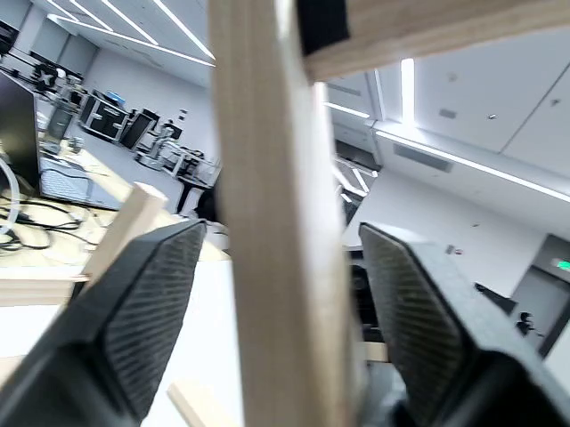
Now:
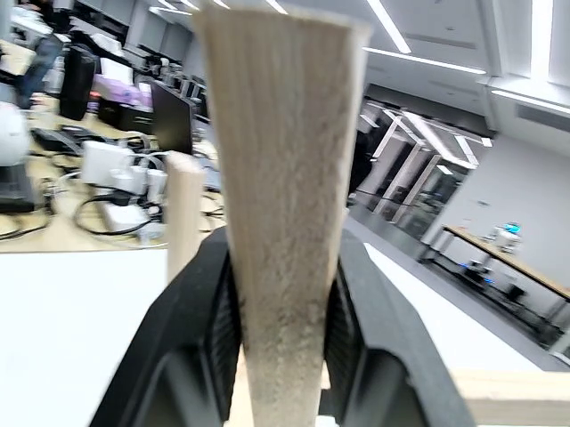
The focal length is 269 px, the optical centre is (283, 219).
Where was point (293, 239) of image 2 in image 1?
moved
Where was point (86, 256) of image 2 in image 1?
out of view
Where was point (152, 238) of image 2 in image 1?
out of view
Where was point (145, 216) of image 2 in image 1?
out of view
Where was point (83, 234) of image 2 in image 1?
out of view
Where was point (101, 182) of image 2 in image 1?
out of view
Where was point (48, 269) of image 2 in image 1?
out of view
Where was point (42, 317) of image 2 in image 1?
out of view
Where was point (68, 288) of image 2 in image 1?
out of view
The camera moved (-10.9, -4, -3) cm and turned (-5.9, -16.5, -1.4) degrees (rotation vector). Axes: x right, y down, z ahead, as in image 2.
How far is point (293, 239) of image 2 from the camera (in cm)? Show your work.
Match in image 1: it moved, so can't triangulate
Depth by eye ≈ 5.9 cm
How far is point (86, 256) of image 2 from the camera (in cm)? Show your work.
Match in image 1: out of view, so can't triangulate
Depth by eye ≈ 39.6 cm
